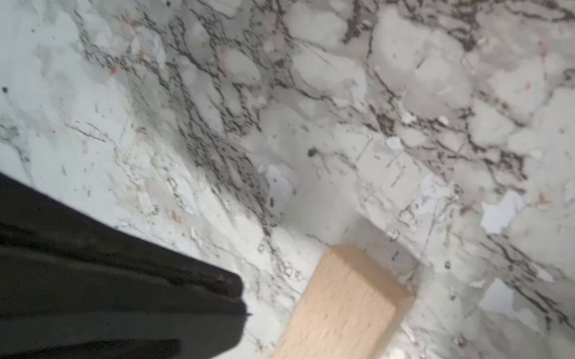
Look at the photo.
Can you tell if the point at (262, 56) is more than 40 cm away from the camera?
no
Depth to the tan block at (335, 348), please. (in cm) Roughly is fine. Just the number.
12
Tell me how far it is between the point at (563, 297) and the tan block at (335, 348). (in cm) Roughly is fine. Just the number.
7
I'd like the distance from the camera to the point at (158, 310). (in cm) Roughly is fine. Just the number.
10
Give the depth of the point at (563, 297) relative to the camera. (in cm) Roughly is fine. Just the number.
9
